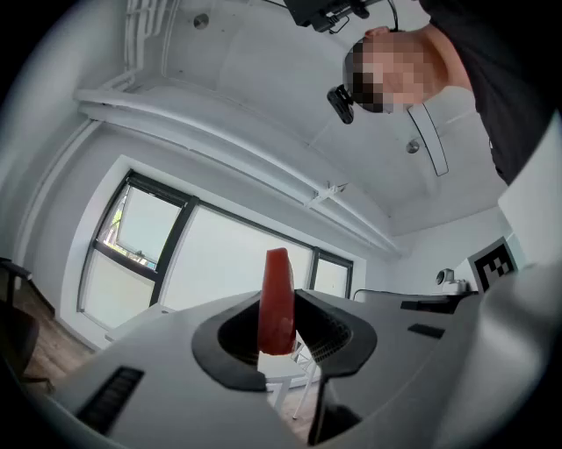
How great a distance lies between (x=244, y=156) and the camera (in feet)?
3.111

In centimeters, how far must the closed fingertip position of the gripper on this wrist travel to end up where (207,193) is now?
125.6

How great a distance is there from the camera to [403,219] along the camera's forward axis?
2.313m

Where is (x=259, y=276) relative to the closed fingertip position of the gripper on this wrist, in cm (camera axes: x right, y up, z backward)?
(-25.3, -52.0, -132.4)

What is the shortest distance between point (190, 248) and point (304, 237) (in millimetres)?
1256

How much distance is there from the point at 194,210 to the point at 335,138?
6.593 feet

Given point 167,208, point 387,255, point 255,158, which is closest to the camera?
point 255,158

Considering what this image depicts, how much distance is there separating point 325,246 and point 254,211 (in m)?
1.055

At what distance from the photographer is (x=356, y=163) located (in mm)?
1863

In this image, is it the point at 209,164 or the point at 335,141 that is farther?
the point at 335,141

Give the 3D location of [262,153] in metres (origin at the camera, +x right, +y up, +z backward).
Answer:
(-0.133, 0.510, -0.851)

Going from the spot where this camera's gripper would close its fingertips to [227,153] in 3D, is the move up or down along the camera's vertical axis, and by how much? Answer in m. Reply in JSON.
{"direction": "up", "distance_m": 0.610}

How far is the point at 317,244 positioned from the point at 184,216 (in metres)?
1.566

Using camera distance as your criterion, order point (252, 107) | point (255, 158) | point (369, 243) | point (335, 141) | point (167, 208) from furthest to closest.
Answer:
1. point (369, 243)
2. point (335, 141)
3. point (252, 107)
4. point (167, 208)
5. point (255, 158)

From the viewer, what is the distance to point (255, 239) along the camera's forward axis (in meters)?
1.517

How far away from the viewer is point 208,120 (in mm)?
675

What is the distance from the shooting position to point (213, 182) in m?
1.104

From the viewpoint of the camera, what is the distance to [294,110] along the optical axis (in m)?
1.386

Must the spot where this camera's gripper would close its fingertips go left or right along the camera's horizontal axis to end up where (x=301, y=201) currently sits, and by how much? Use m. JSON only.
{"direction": "right", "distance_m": 0.192}

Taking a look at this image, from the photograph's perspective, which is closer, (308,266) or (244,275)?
(244,275)

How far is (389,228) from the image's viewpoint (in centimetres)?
254.4

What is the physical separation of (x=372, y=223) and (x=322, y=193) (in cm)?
76.5

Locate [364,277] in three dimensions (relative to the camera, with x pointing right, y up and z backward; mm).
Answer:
(1297, -802, -1787)

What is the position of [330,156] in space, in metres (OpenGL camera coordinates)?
(0.779, 1.100, -1.883)

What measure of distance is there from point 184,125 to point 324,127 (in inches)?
63.80

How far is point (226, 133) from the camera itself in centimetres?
74.3

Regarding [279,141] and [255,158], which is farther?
[279,141]
